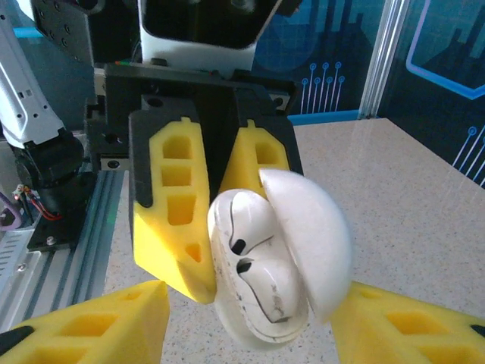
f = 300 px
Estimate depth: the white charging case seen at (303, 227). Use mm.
approximately 84 mm
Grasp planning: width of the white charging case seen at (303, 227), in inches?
approximately 1.6 in
